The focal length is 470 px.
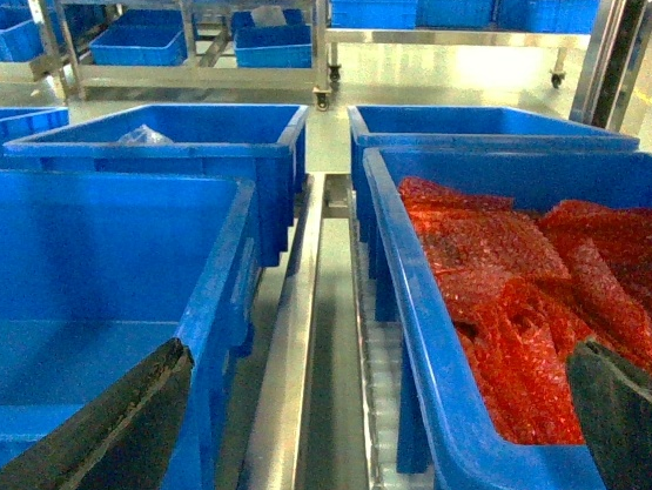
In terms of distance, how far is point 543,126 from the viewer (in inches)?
32.53

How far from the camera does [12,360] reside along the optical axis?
1.453ft

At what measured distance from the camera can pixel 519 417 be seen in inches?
9.64

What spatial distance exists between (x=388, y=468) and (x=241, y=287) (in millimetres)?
176

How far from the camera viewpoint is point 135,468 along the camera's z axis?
0.081 meters

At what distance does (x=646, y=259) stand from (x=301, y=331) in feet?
1.212

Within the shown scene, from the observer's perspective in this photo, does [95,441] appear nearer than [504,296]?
Yes

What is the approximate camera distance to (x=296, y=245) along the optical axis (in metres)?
0.669

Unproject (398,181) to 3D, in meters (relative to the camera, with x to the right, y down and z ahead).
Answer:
(0.090, -0.078, 0.581)

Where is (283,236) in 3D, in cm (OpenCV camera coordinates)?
(-5.8, -1.1, 65.4)

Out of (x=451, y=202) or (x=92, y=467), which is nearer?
(x=92, y=467)

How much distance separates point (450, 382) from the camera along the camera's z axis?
0.540 ft

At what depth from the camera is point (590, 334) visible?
13.67 inches

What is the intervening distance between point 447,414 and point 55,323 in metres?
0.466

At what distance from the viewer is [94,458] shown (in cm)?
7.0

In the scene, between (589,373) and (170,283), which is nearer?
(589,373)

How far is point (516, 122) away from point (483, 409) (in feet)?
3.083

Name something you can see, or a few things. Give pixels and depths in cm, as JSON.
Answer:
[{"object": "box", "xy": [95, 309], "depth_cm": 48.8}]
